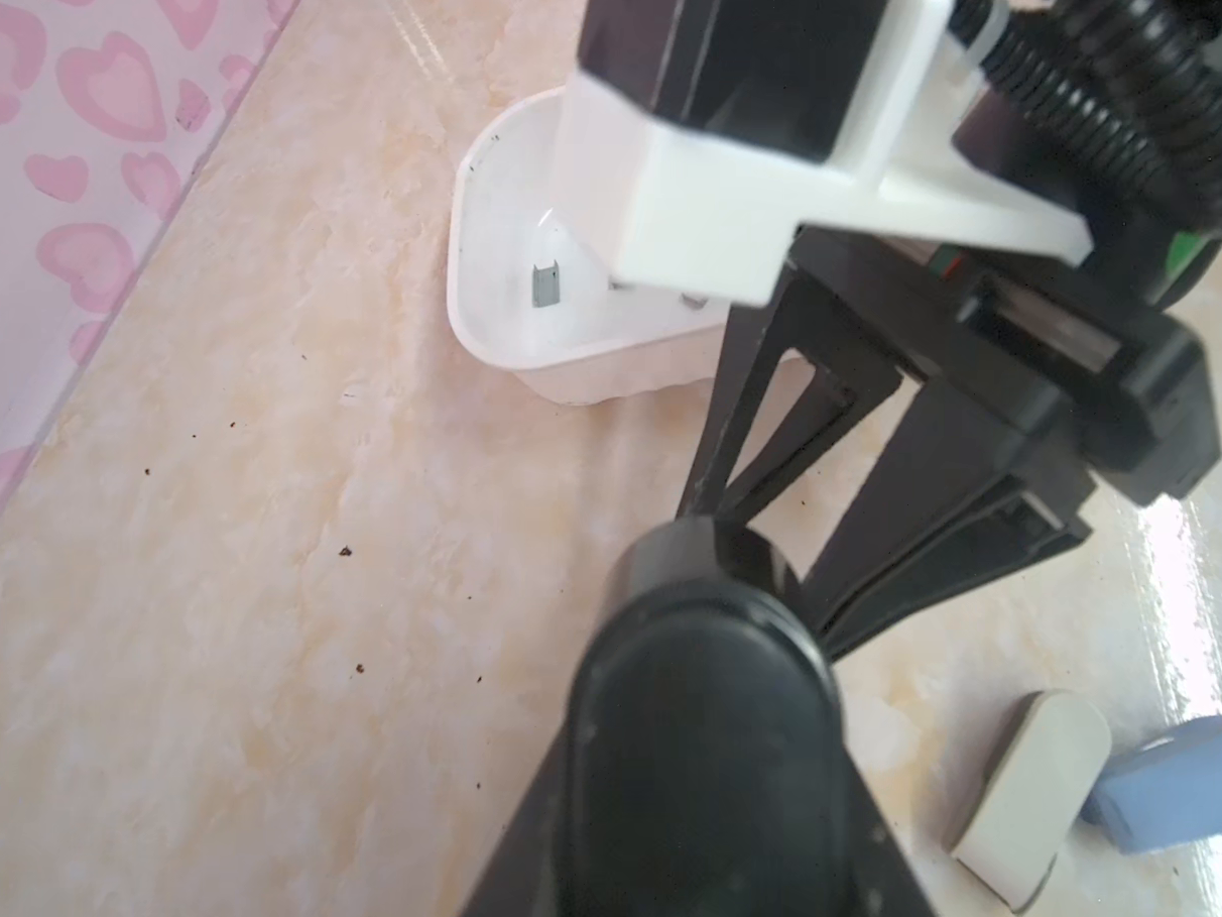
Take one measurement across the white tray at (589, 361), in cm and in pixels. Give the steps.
Real size ~ 15.4 cm
Opposite edges: (464, 157), (647, 392)
Apparent size = sqrt((647 - 464)**2 + (392 - 157)**2) = 298 px
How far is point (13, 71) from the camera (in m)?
0.439
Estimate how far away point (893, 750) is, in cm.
25.6
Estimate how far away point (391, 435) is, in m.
0.371
